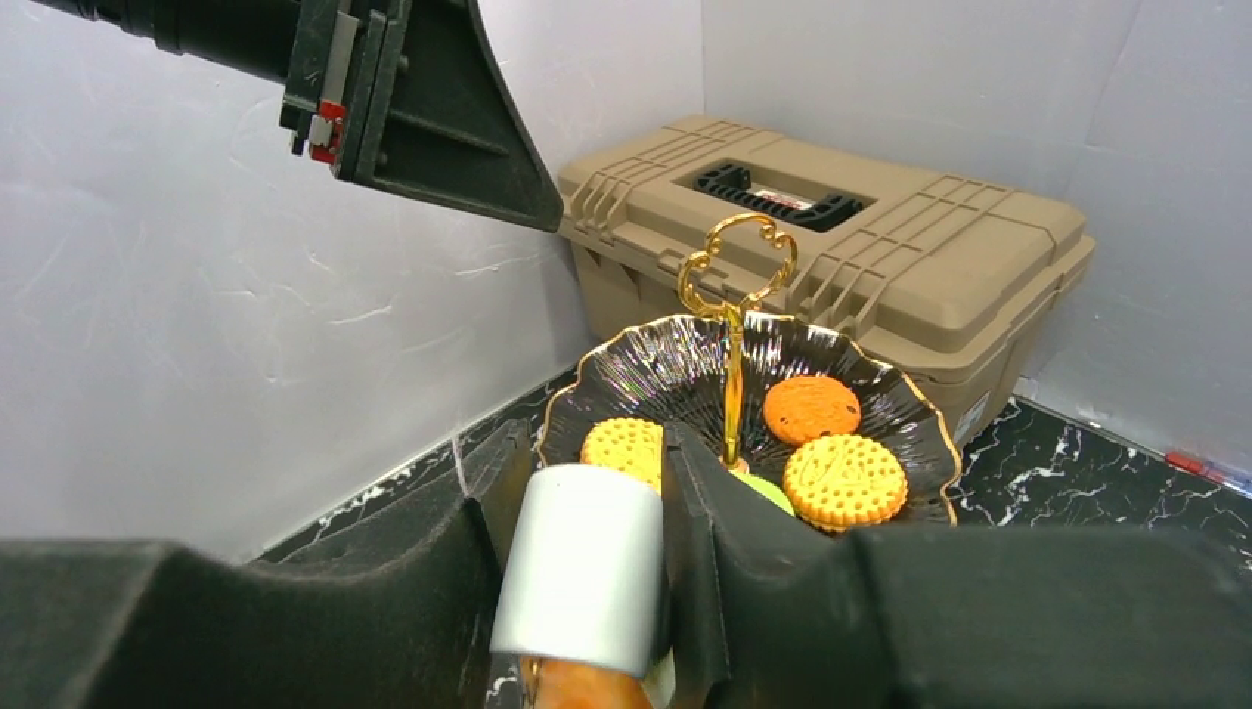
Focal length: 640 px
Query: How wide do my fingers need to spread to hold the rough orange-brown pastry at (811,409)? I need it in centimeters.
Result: 4.2
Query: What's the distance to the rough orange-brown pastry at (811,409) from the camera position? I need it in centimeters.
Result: 29.3
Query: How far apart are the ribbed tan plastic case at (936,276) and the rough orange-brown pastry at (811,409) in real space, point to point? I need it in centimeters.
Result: 19.6
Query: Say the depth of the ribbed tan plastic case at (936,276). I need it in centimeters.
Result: 42.5
